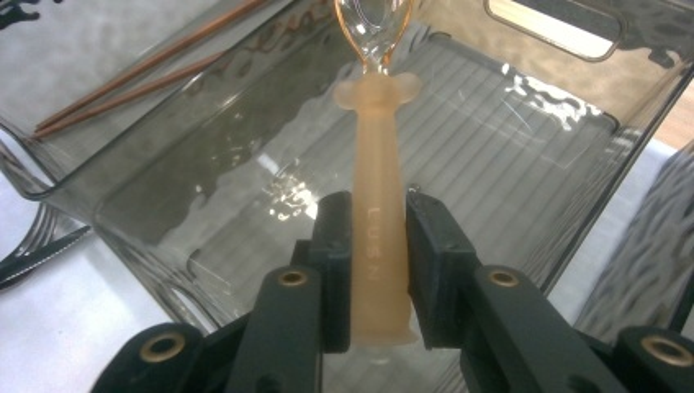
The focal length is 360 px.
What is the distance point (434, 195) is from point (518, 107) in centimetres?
9.2

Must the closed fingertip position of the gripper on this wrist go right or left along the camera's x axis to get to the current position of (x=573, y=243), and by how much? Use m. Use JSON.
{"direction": "right", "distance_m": 0.072}

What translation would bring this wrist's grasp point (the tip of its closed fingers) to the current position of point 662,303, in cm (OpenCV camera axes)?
(10.0, 2.8, 0.9)

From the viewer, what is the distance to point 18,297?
0.210 m

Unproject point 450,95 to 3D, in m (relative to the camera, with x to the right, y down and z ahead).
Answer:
(0.075, -0.073, 0.253)

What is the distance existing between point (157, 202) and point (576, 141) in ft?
0.822

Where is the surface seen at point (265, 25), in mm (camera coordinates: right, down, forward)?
(-42, -92, 188)

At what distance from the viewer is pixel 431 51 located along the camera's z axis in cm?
27.3

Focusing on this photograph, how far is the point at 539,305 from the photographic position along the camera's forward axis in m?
0.062

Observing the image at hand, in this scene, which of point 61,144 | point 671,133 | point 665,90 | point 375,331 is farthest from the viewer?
point 61,144

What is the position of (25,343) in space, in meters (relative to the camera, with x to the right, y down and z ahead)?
(-0.180, 0.081, 0.198)

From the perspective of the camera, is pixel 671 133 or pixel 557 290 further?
pixel 671 133

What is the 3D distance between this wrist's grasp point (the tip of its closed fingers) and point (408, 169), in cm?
12.3

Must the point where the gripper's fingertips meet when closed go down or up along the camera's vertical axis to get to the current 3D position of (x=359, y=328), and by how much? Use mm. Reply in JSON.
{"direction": "down", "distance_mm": 23}

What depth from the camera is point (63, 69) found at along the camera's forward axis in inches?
10.20

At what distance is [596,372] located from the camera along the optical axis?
48 mm

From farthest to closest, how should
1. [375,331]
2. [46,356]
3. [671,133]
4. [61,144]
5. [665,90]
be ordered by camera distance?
[61,144], [671,133], [46,356], [665,90], [375,331]

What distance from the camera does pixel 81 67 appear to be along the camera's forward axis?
26.8 cm

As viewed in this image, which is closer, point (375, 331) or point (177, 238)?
point (375, 331)

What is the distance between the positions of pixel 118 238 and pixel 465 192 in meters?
0.183

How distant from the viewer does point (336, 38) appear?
220 mm

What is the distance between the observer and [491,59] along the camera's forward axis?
265mm

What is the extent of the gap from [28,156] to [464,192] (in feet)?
0.890

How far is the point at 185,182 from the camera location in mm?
177

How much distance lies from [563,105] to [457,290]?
228mm

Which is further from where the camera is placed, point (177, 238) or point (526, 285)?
point (177, 238)

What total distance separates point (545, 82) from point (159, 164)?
253mm
